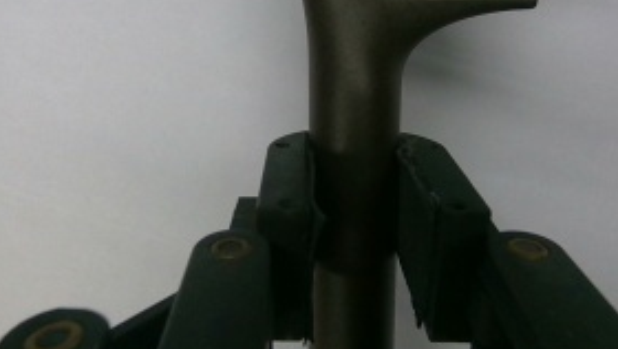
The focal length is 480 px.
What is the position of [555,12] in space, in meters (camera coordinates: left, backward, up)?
(-0.064, -0.121, 0.042)

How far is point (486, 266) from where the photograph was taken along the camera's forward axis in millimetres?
65

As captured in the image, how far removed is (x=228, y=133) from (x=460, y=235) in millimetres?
88

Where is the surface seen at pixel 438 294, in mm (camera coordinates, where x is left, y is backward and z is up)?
(-19, -70, -17)

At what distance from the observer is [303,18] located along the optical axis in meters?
0.130

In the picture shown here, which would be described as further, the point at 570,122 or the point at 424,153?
the point at 570,122

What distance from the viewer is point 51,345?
0.054 metres

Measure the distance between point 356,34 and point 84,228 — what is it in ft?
0.382

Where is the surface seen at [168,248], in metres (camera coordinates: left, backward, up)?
(0.043, -0.150, -0.023)

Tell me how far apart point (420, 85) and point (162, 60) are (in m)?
0.074

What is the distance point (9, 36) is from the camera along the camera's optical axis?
14.4cm

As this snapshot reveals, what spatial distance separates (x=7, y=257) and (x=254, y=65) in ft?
0.343

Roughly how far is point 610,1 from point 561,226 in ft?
0.198

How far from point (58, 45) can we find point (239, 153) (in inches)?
2.52

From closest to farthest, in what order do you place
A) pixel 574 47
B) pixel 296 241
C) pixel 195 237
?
1. pixel 296 241
2. pixel 574 47
3. pixel 195 237

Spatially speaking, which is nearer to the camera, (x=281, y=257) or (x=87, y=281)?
(x=281, y=257)

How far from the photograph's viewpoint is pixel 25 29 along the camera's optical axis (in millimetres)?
143

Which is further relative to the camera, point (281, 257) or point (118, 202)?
point (118, 202)

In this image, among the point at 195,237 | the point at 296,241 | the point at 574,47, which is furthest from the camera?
the point at 195,237

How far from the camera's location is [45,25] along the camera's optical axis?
0.464 ft

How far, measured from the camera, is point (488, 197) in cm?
13.3

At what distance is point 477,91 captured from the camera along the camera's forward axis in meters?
0.128

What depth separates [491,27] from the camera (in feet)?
0.407
